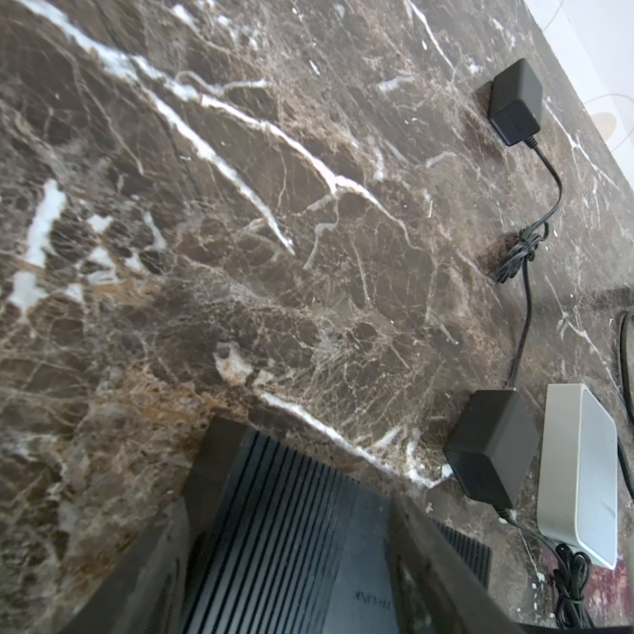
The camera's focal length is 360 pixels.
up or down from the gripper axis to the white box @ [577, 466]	down
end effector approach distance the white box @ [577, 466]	10.6 cm
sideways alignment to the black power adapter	right: 10.7 cm
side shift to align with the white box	right: 19.7 cm
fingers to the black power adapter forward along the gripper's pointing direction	7.2 cm
